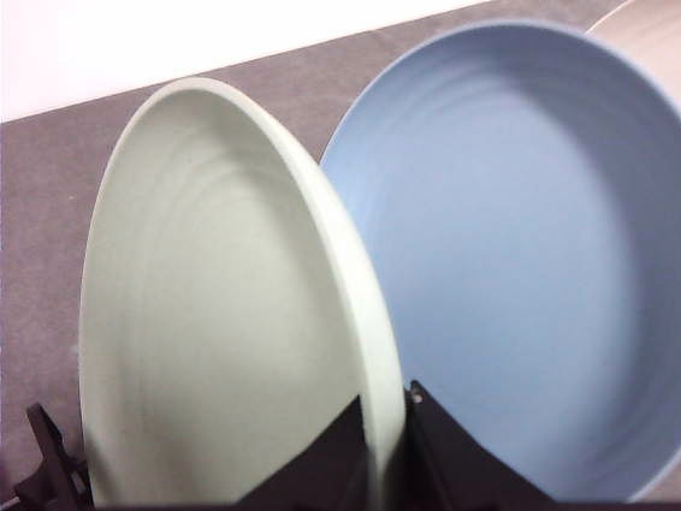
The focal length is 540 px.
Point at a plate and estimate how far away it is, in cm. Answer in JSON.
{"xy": [531, 195], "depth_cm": 21.5}
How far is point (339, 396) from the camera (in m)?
0.147
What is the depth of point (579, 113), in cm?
19.2
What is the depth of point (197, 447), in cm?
19.6
